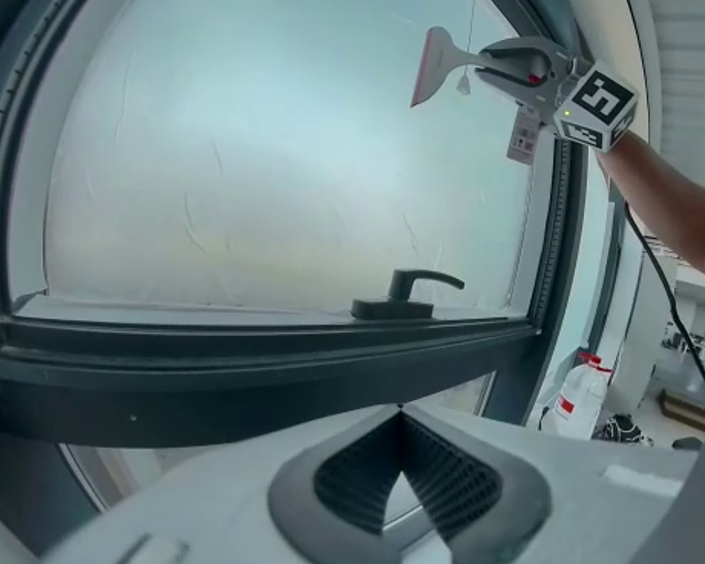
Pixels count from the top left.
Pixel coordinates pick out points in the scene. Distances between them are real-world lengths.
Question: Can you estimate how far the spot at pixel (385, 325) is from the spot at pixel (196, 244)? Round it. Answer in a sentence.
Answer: The distance separating the spot at pixel (196, 244) and the spot at pixel (385, 325) is roughly 21 centimeters.

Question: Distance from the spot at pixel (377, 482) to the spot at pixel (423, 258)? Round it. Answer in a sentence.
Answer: The straight-line distance between the spot at pixel (423, 258) and the spot at pixel (377, 482) is 29 centimeters.

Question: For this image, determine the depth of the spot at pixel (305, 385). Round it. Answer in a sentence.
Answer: The distance from the camera to the spot at pixel (305, 385) is 20 centimeters.

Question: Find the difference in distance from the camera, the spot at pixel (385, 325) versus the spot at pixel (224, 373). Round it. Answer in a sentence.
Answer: Relative to the camera, the spot at pixel (385, 325) is deeper than the spot at pixel (224, 373) by 10 centimeters.

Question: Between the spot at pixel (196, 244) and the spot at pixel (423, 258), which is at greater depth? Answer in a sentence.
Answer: Looking at the spot at pixel (196, 244) and the spot at pixel (423, 258), the one further back is the spot at pixel (423, 258).

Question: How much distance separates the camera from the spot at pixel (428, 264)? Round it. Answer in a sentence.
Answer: The spot at pixel (428, 264) has a depth from the camera of 33 centimeters.

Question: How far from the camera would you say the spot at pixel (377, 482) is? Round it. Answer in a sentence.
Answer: The camera depth at the spot at pixel (377, 482) is 8 centimeters.

